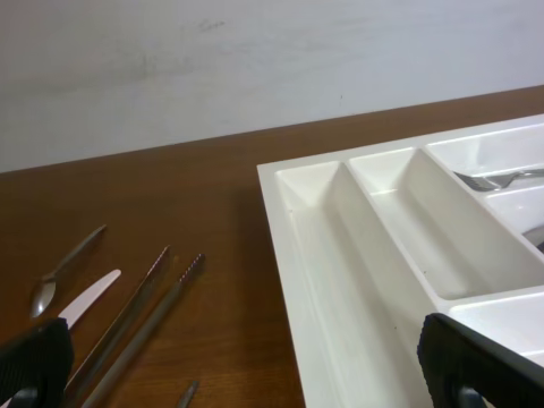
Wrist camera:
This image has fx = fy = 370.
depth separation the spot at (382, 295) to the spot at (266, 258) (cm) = 5
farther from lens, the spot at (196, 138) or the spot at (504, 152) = spot at (196, 138)
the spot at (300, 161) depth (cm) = 40
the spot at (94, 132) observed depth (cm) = 59
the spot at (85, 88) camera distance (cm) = 56
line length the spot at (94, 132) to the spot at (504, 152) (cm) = 58
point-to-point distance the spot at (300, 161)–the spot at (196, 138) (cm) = 27
